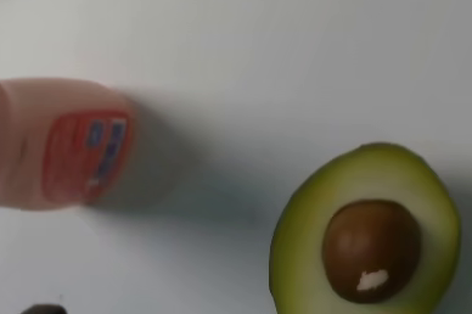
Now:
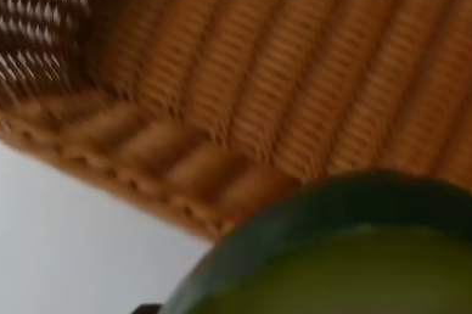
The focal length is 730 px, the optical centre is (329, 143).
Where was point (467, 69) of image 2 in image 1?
out of view
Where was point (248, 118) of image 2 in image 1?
out of view
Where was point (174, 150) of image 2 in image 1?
out of view
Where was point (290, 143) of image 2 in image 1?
out of view
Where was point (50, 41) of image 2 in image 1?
out of view
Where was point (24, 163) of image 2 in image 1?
out of view
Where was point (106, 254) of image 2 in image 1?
out of view
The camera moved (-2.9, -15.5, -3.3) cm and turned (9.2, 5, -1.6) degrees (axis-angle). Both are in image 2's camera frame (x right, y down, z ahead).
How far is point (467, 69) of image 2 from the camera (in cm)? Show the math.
Match in image 1: out of view, so can't triangulate
Depth by eye ≈ 35.0 cm
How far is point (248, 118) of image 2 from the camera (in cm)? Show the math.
Match in image 1: out of view, so can't triangulate
Depth by eye ≈ 35.4 cm
